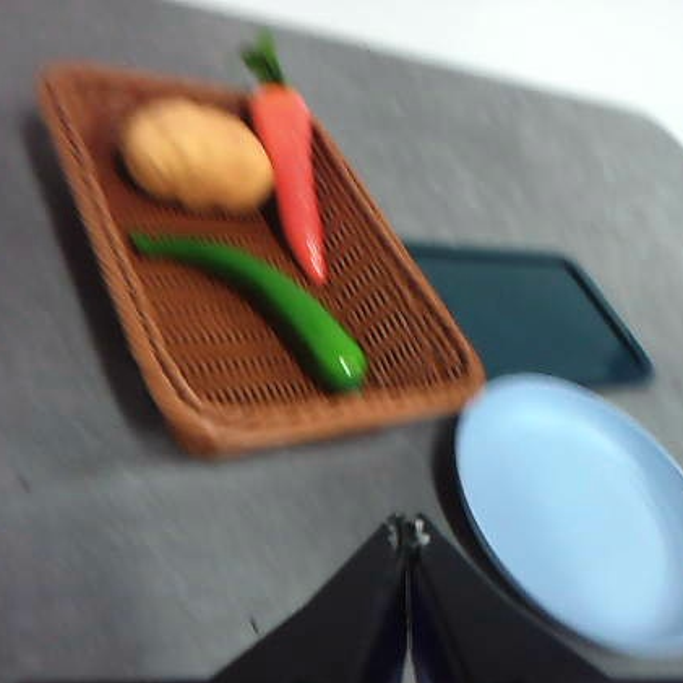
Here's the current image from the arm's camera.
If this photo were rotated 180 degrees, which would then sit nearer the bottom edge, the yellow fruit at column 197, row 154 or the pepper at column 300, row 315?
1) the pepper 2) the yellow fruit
2
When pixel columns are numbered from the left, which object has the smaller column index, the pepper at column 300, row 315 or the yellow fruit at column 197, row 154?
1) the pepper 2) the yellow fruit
2
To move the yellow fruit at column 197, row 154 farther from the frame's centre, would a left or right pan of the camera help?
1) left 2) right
2
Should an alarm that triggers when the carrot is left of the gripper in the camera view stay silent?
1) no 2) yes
1
